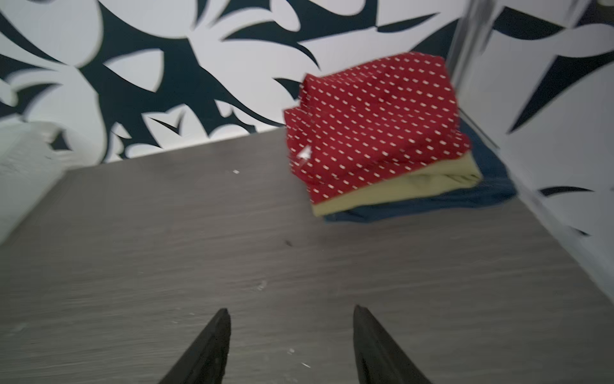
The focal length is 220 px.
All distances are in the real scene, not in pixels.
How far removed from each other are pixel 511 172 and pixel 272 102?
1.467 ft

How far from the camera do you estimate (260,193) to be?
35.6 cm

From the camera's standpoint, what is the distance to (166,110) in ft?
1.547

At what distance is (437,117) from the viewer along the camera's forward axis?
23.6 centimetres

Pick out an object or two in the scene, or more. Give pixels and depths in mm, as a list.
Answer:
- red skirt (374, 122): 263 mm
- olive skirt (398, 186): 253 mm
- denim skirt (432, 202): 268 mm
- small white tag (304, 154): 266 mm

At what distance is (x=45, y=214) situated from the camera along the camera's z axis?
43.6 cm

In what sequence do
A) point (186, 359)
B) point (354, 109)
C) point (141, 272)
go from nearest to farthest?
point (186, 359) < point (354, 109) < point (141, 272)

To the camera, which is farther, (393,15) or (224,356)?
(393,15)

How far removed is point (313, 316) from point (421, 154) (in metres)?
0.203

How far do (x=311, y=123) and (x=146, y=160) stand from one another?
409mm

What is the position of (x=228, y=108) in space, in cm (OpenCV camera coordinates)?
(-14.5, -17.6, 47.3)

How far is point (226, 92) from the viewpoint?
450 mm

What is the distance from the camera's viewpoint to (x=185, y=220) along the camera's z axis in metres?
0.353

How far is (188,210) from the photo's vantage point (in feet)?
1.195

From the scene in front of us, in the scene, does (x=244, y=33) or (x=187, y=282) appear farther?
(x=244, y=33)

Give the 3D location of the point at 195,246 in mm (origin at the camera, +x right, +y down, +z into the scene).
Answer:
(-144, 72, 317)

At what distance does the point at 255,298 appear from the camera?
0.255m

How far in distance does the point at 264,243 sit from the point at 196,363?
0.234 m
